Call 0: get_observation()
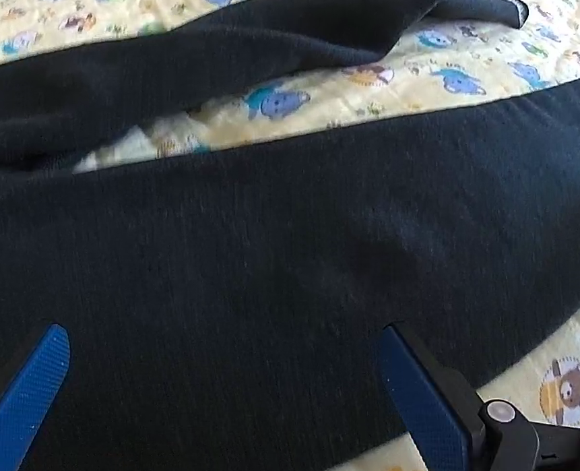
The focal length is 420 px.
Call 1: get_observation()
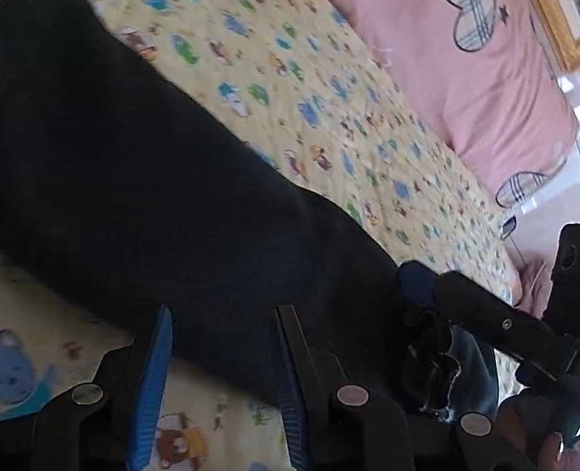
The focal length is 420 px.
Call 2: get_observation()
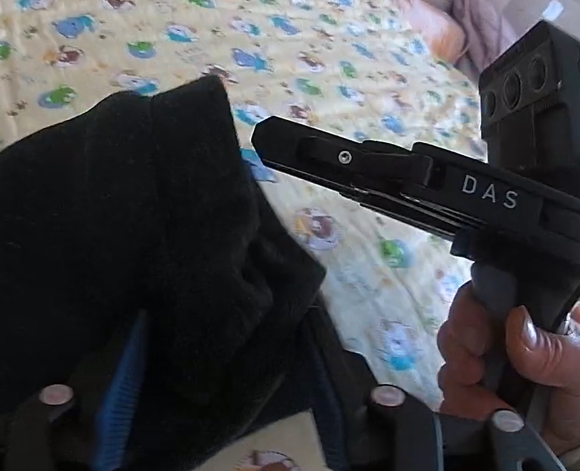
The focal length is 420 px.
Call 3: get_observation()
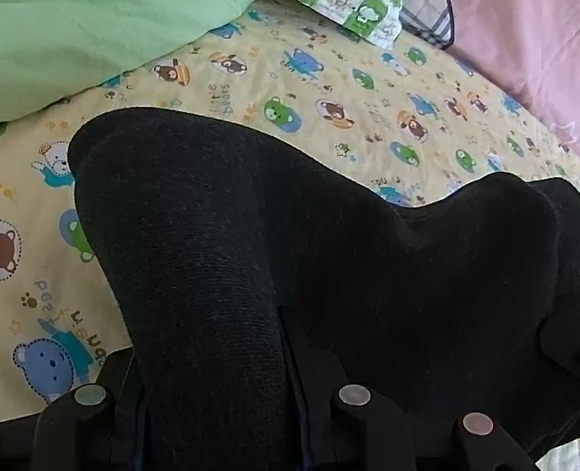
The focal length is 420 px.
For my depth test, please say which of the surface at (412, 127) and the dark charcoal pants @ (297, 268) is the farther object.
surface at (412, 127)
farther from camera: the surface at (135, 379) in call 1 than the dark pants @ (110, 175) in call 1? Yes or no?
No.
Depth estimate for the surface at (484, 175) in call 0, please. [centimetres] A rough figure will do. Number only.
19
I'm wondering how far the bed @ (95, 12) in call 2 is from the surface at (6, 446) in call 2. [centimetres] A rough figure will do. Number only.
37
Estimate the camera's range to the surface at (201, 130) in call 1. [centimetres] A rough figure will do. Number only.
22
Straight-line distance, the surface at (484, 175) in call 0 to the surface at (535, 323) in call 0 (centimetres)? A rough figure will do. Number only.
8
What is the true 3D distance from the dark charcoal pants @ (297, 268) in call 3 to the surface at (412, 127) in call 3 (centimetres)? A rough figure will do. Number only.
28
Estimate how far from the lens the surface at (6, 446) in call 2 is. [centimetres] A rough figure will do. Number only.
5
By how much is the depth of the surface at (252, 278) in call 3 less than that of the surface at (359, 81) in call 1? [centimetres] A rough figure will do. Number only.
51
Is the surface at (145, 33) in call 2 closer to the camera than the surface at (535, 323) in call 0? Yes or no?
No.
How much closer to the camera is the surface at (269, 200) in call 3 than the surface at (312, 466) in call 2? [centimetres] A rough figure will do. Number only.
5
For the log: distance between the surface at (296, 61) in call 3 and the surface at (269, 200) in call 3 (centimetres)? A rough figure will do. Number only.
26
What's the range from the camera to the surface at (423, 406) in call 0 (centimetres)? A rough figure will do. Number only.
10
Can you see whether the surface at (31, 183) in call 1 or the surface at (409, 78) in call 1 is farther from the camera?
surface at (409, 78) in call 1
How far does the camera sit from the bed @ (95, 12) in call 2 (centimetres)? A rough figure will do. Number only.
31
